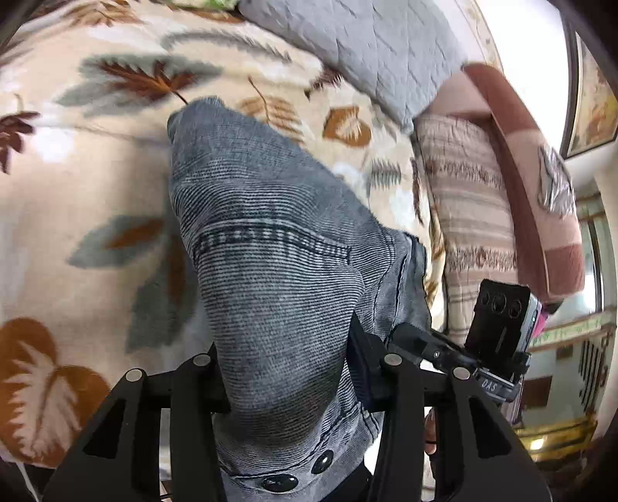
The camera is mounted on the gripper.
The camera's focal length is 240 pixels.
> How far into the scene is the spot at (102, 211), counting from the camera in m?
0.118
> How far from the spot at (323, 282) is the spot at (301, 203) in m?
0.034
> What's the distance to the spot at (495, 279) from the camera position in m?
0.465
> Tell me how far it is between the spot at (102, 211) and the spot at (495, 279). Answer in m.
0.750
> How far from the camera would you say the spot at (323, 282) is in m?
0.094
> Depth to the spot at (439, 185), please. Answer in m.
0.538
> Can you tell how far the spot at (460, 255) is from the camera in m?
0.484
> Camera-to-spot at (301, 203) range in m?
0.099
